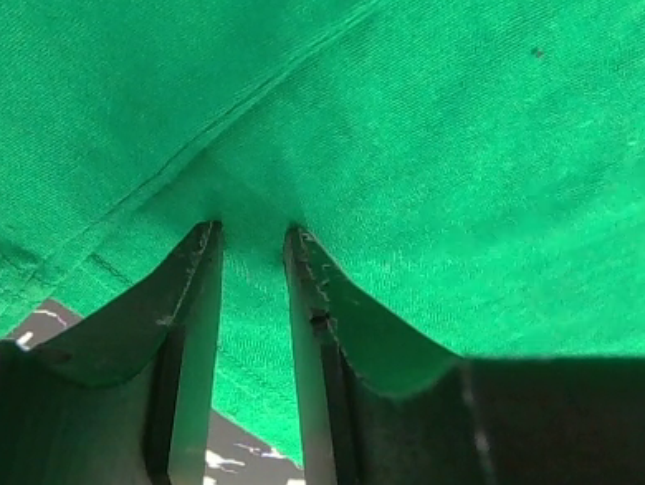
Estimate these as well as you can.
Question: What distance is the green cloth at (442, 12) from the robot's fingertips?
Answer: 6.6 cm

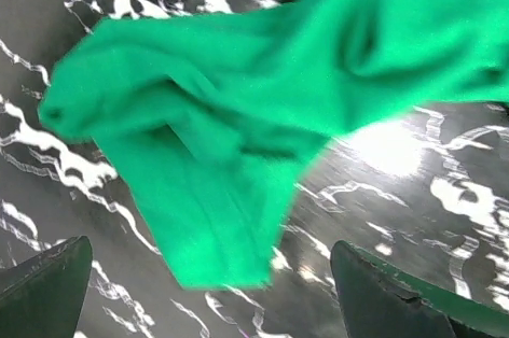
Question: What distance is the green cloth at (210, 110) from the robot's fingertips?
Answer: 7.2 cm

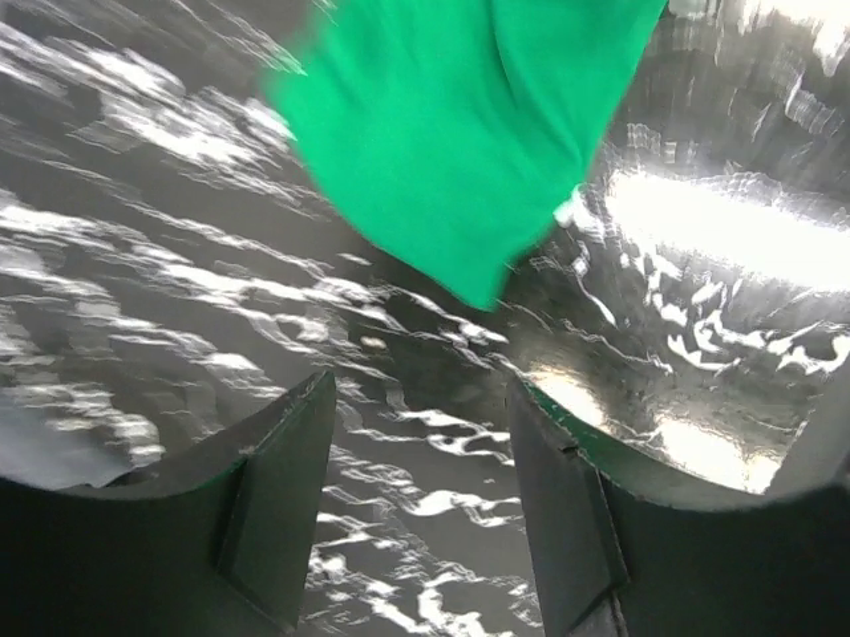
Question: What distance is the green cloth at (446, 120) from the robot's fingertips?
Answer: 22.4 cm

